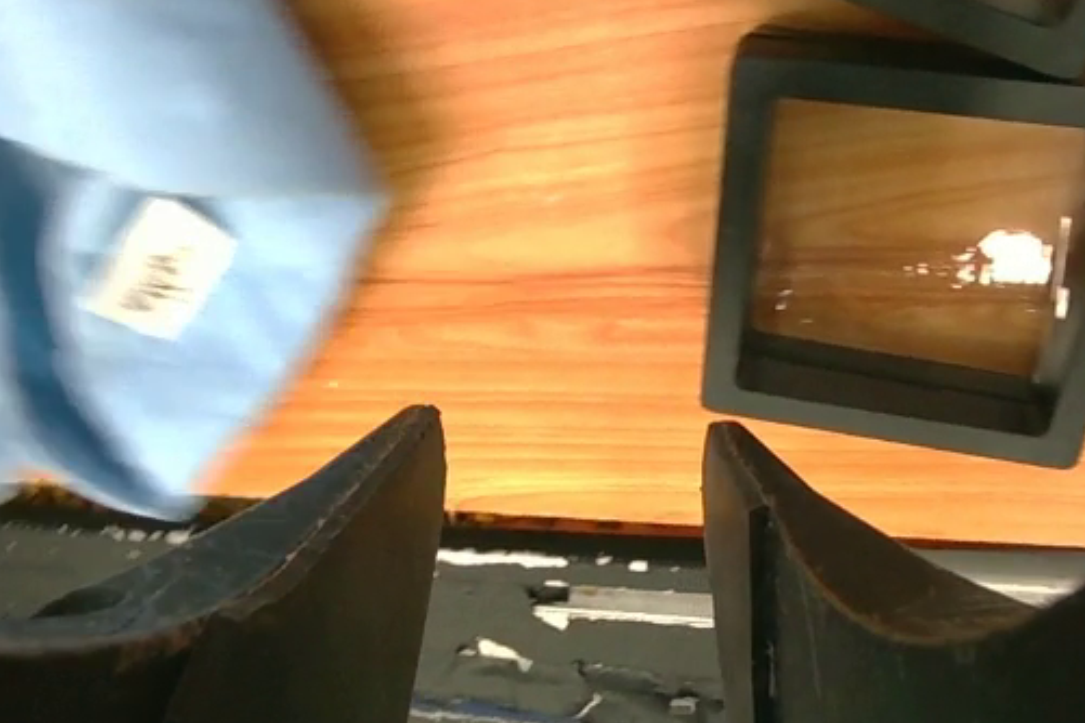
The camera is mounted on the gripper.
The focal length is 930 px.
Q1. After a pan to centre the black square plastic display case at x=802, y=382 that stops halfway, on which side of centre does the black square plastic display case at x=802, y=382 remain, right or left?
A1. Right.

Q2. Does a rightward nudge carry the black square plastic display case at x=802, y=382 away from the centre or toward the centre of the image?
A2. Away from the centre.

